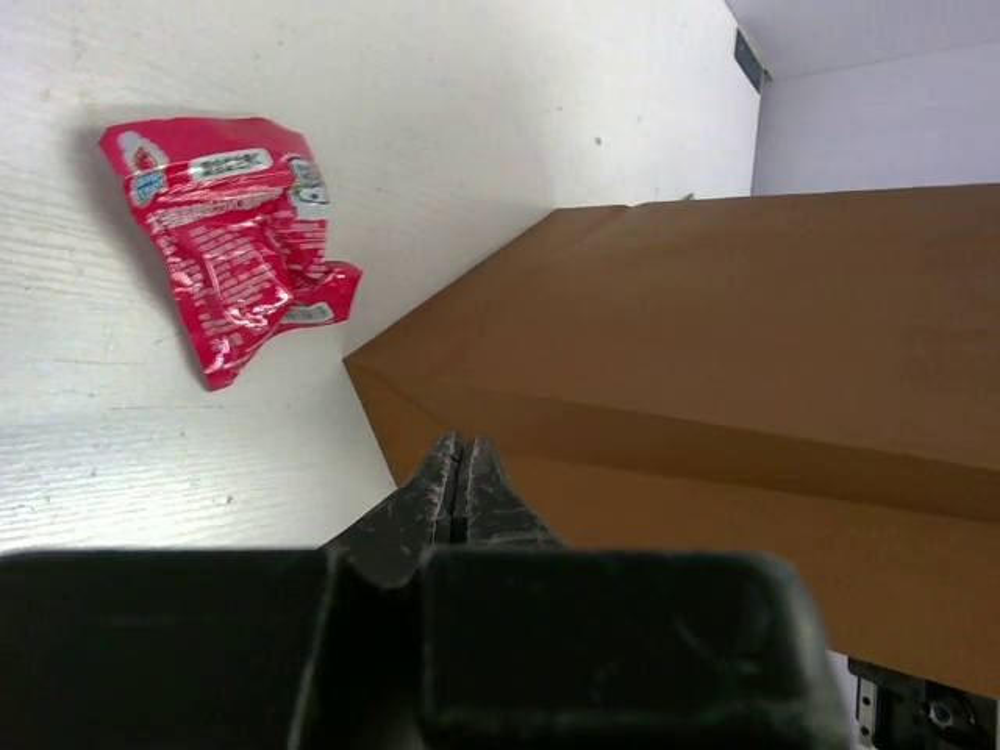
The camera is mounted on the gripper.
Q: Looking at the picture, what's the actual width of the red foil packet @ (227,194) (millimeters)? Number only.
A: 67
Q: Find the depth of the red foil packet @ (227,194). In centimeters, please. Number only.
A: 21.7
